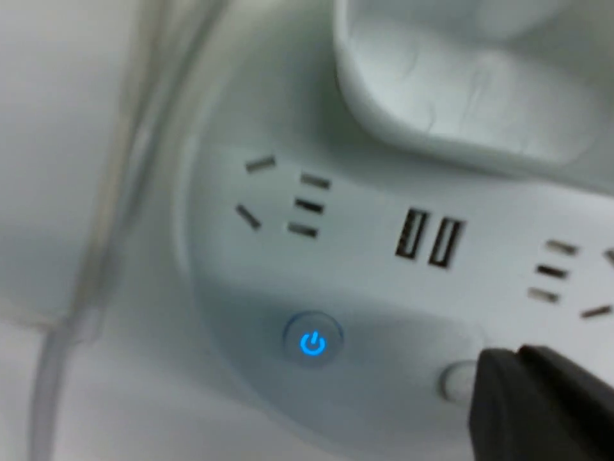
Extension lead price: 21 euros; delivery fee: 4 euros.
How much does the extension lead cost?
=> 21 euros
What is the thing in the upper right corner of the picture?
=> It is a pale, open container with rounded corners.
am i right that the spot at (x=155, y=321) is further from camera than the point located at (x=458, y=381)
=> Yep
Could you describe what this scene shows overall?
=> A pale, rounded panel with several slots and openings fills most of the view, with a glowing symbol on a round button. A light, open container sits at the upper right, and a cable-like strip runs along the blurry left side. Something dark pokes in at the lower right corner.
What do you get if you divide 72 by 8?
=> Dividing 72 by 8 gives 9.
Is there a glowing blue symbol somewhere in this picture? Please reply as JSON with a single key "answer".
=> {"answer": "yes"}
